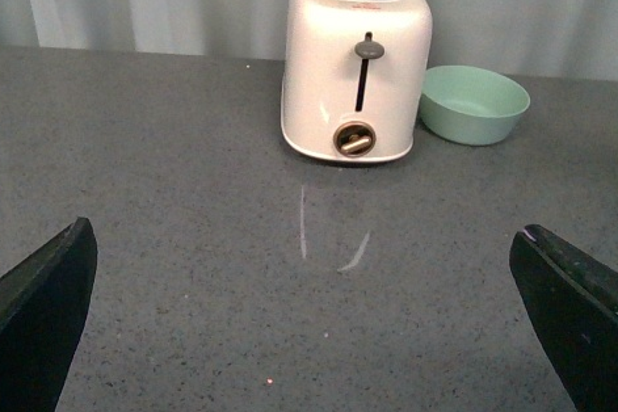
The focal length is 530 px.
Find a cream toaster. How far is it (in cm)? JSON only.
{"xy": [356, 47], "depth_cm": 43.5}
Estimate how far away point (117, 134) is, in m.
0.580
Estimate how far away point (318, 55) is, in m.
0.463
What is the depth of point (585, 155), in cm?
56.3
